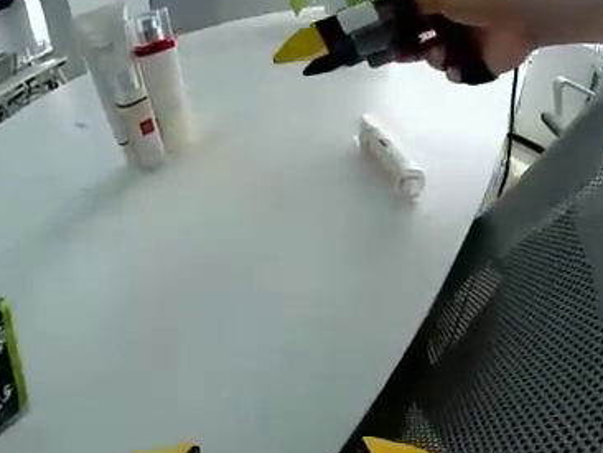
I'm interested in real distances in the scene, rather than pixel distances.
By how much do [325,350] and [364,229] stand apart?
106mm

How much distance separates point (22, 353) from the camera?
17.6 centimetres

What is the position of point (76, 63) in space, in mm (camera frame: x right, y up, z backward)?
(-1727, 1405, -2146)

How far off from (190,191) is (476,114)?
0.404 meters

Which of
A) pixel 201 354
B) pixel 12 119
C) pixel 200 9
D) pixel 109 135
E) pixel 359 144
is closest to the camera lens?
pixel 201 354

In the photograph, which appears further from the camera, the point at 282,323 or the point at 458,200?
the point at 458,200

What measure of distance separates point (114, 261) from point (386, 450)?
237 millimetres

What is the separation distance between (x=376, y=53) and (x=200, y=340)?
27.2cm

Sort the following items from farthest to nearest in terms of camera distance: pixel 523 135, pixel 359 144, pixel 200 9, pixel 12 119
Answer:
1. pixel 200 9
2. pixel 523 135
3. pixel 12 119
4. pixel 359 144

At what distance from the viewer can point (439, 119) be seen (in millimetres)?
420

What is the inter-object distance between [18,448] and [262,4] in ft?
10.280

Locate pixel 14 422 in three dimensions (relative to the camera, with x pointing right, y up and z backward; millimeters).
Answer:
(-183, -116, -137)

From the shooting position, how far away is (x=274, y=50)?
2.387ft

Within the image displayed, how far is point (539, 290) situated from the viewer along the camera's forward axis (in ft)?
0.559

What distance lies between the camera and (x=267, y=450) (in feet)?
0.471

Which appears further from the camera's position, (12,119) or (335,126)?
(12,119)

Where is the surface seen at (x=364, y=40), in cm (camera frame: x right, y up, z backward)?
(5.5, 15.8, -25.9)

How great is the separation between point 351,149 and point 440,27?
0.518ft

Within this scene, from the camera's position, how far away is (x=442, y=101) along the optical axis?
47.2 centimetres

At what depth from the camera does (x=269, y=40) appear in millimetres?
838

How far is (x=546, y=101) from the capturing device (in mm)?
1657

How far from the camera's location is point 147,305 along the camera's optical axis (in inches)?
8.32

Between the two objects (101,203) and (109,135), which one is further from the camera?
(109,135)
